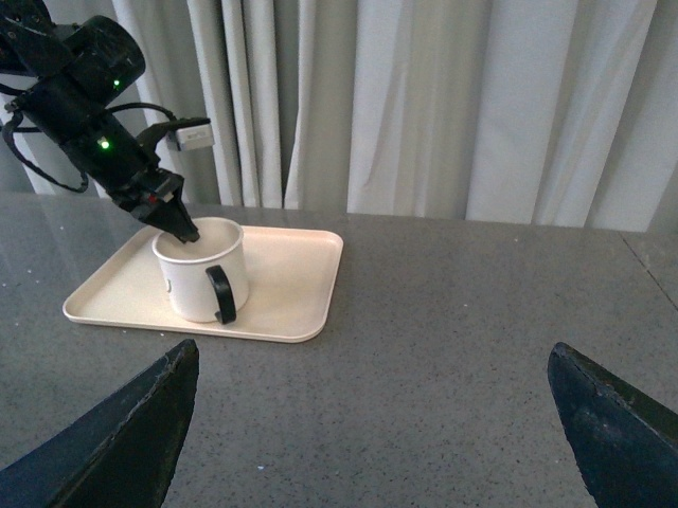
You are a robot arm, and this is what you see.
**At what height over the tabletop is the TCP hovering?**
approximately 240mm

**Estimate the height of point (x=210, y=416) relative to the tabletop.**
approximately 0mm

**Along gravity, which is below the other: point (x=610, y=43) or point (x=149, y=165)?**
point (x=149, y=165)

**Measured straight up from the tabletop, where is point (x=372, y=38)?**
approximately 267mm

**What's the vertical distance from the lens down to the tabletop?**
approximately 312mm

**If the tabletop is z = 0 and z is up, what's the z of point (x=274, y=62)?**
approximately 235mm

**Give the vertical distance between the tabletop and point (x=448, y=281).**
approximately 0mm

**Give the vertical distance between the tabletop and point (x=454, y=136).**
approximately 133mm

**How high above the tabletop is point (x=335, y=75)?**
approximately 217mm

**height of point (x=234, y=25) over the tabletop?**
approximately 282mm

